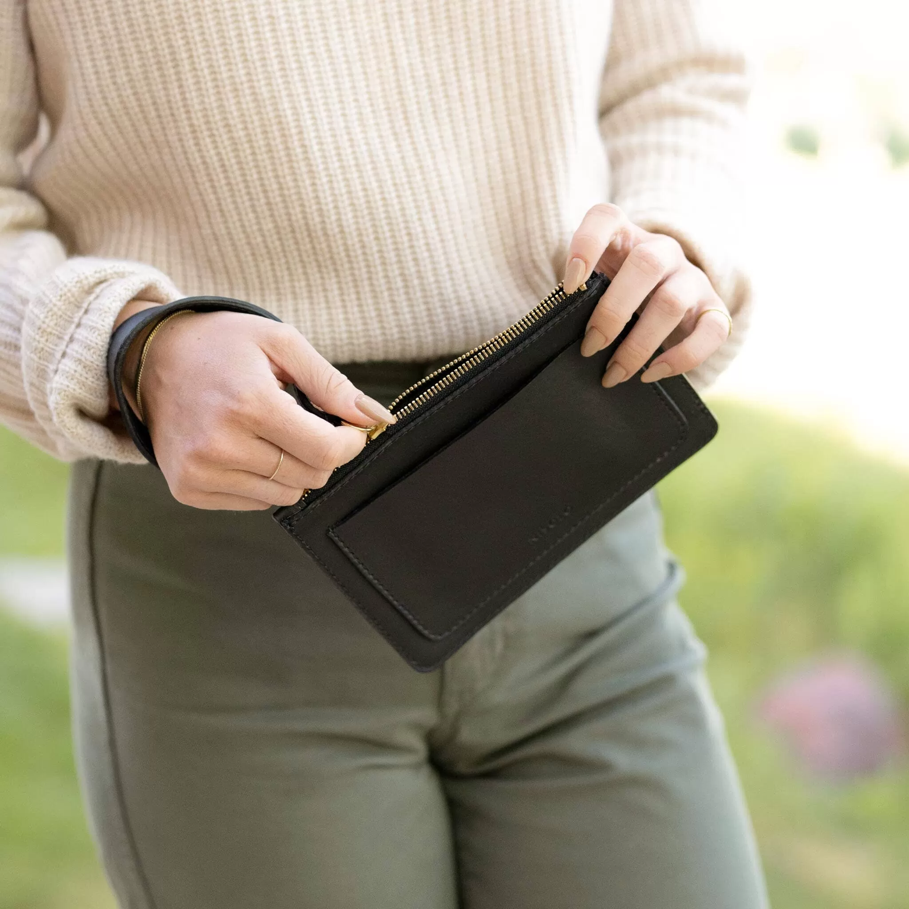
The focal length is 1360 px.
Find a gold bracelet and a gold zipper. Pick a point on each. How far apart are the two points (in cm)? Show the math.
Gold bracelet: pixel (145, 354), depth ≈ 63.3 cm
Gold zipper: pixel (464, 365), depth ≈ 66.1 cm
Difference across the image ≈ 14.8 cm
Depth difference = 66.1 − 63.3 = 2.8 cm
Distance = √(difference across the image² + depth difference²) = √(14.8² + 2.8²) = 15.1 cm
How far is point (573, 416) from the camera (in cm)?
68.9
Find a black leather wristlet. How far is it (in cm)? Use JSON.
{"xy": [493, 476], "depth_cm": 68.0}
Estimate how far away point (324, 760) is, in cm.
73.0
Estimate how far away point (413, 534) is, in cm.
67.5
